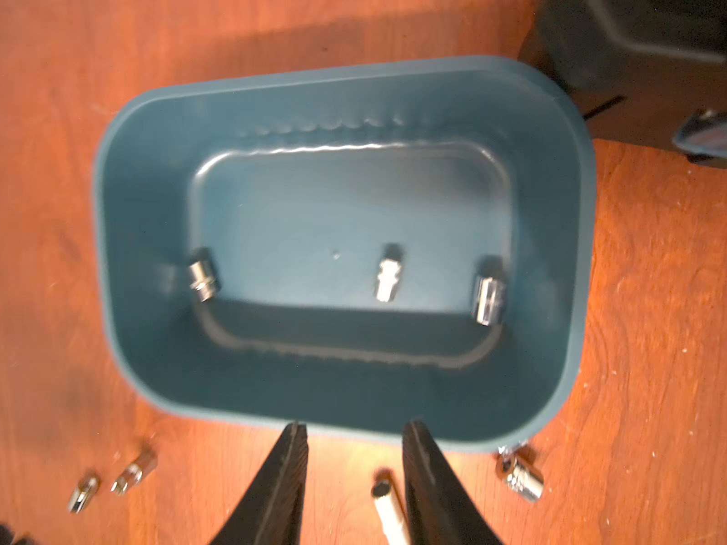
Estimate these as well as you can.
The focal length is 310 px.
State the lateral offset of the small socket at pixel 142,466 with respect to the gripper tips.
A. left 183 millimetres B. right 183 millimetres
A

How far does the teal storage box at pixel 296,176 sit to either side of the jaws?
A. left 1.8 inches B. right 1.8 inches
A

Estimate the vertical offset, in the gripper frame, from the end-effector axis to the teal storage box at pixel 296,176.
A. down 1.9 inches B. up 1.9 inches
B

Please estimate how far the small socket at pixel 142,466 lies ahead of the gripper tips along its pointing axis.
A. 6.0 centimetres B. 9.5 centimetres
B

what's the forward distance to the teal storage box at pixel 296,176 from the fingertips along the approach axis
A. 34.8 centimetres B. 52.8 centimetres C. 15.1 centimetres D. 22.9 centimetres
C

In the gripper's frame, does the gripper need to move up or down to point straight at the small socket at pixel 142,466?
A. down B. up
A

